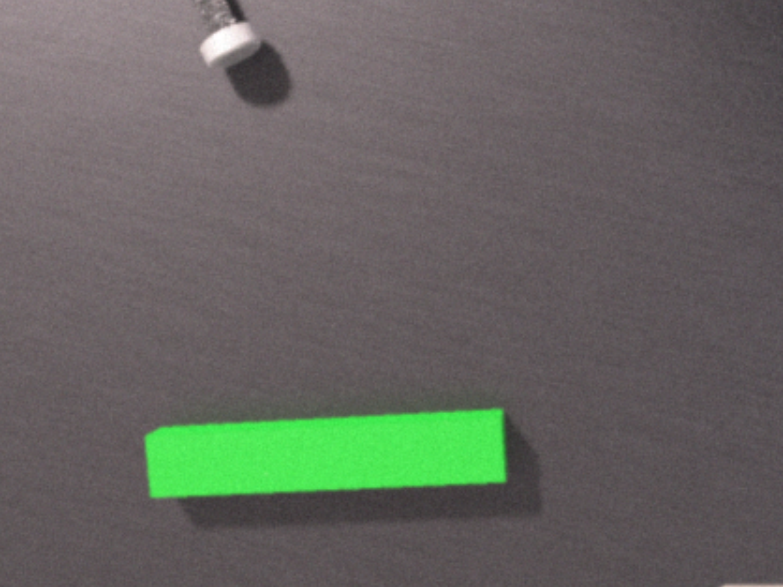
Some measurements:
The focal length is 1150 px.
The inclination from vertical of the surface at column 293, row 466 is 90 degrees.
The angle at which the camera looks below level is 81 degrees.
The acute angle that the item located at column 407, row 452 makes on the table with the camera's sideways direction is 4 degrees.
